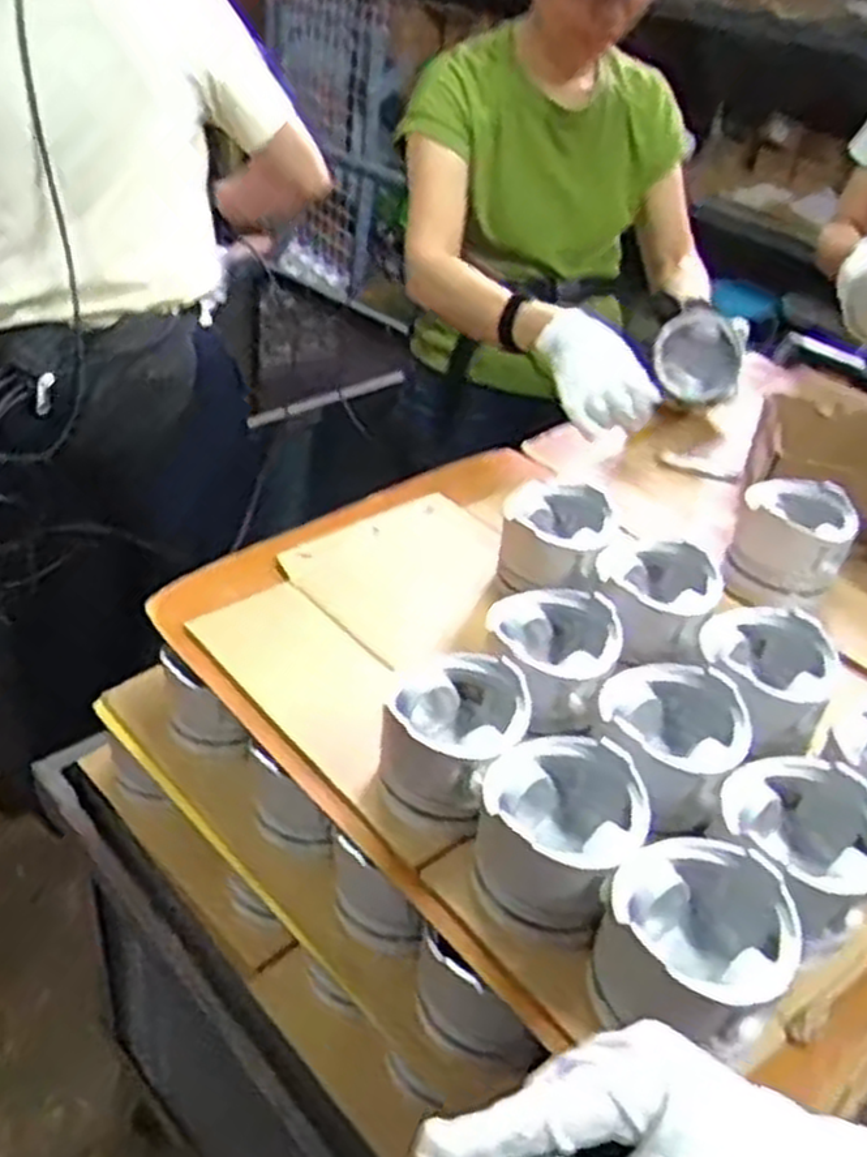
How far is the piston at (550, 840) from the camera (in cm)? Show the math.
Endpoints: (561, 736), (562, 943)
Actual size ≈ 13.7 cm
Size in the image = sqrt((562 - 561)^2 + (943 - 736)^2) = 207 px
Focal length ≈ 980 px
Depth = focal length * actual size / size in the image = 980 * 13.7 / 207 = 64.9 cm
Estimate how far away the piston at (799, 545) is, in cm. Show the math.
Endpoints: (729, 545), (853, 545)
Actual size ≈ 12.4 cm
Size in the image = 853 - 729 = 124 px
Depth = focal length * actual size / size in the image = 980 * 12.4 / 124 = 98.0 cm
